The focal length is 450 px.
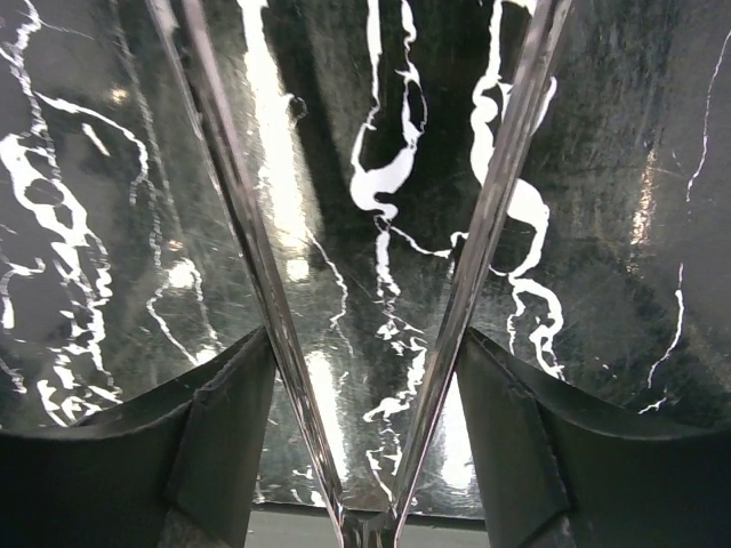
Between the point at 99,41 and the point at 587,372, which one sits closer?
the point at 99,41

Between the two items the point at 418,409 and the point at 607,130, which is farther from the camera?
the point at 418,409

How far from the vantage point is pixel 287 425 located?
21.4 cm

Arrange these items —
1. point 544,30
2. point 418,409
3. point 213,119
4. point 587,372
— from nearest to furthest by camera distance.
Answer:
point 544,30 < point 213,119 < point 587,372 < point 418,409

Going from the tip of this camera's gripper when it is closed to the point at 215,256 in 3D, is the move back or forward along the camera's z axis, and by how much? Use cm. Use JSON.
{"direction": "forward", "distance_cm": 2.3}

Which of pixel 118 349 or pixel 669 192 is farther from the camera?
pixel 118 349

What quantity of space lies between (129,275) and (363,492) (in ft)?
0.509

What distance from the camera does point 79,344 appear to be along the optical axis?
0.207 meters

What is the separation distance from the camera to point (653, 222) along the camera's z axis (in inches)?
5.57

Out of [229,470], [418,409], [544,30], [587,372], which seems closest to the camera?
[229,470]

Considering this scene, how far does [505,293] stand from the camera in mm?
162

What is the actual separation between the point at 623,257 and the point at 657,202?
20 mm

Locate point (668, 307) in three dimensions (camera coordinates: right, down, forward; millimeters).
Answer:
(105, 10, 156)

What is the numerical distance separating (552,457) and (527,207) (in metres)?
0.093

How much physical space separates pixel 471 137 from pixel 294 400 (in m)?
0.137

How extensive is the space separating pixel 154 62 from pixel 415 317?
0.405ft

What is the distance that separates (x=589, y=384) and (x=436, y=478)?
0.088 metres

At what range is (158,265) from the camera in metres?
0.178

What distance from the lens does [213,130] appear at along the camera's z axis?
147 millimetres

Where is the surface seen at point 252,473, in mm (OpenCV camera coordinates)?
(-31, 51, 118)

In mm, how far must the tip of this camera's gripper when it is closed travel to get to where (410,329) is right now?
32

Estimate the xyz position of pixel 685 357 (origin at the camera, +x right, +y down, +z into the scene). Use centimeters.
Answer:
(11.7, 2.9, 16.4)

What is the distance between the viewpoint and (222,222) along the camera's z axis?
164 millimetres

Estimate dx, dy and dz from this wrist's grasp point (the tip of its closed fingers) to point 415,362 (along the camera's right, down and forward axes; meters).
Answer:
(0.020, 0.015, 0.034)

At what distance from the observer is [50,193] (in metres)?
0.168

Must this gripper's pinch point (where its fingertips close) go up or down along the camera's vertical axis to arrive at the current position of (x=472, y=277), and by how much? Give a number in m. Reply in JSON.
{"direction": "up", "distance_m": 0.020}

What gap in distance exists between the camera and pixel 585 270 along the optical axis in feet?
0.502
